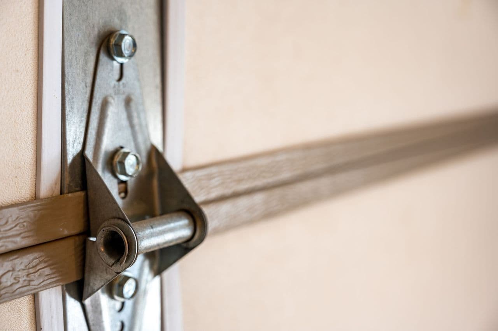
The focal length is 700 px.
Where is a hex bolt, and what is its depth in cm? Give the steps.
Position in the image: (126, 164)
Edge pixels: (124, 148), (128, 179)
Size in the image = √((128 - 124)² + (179 - 148)²) = 31 px
Actual size ≈ 1.4 cm
Depth = focal length · actual size / size in the image = 700 · 1.4 / 31 = 31.6 cm
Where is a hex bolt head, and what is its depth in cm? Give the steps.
Position in the image: (121, 46)
Edge pixels: (120, 30), (124, 62)
Size in the image = √((124 - 120)² + (62 - 30)²) = 32 px
Actual size ≈ 1.4 cm
Depth = focal length · actual size / size in the image = 700 · 1.4 / 32 = 30.6 cm
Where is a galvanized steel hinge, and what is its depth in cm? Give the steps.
Position in the image: (127, 197)
Edge pixels: (122, 30), (135, 328)
Size in the image = √((135 - 122)² + (328 - 30)²) = 298 px
Actual size ≈ 13.1 cm
Depth = focal length · actual size / size in the image = 700 · 13.1 / 298 = 30.8 cm
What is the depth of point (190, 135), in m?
0.351
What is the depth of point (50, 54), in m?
0.277
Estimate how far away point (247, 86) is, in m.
0.376
